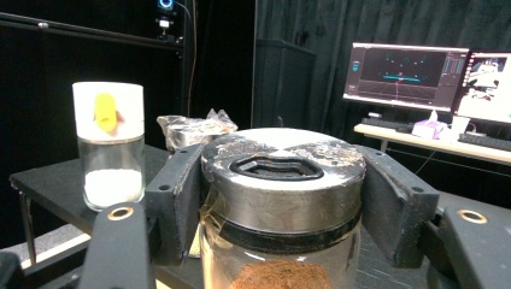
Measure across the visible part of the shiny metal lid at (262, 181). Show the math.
True size ≈ 4.3 cm
Opposite edges: (209, 181), (360, 181)
Size in pixels = 360 - 209 = 151 px
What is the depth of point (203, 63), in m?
1.499
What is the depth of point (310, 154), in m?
0.087
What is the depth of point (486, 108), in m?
1.392
